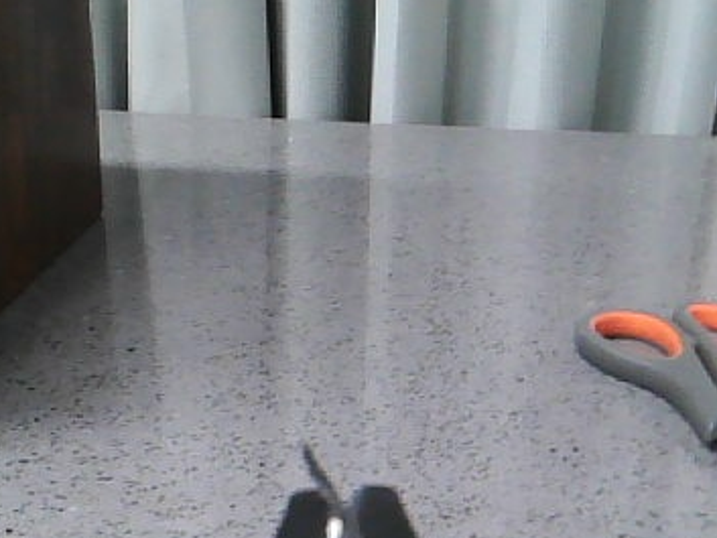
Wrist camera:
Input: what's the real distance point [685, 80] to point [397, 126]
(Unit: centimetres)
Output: 21.4 centimetres
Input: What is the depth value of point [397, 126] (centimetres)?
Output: 75.2 centimetres
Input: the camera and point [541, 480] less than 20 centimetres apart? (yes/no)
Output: no
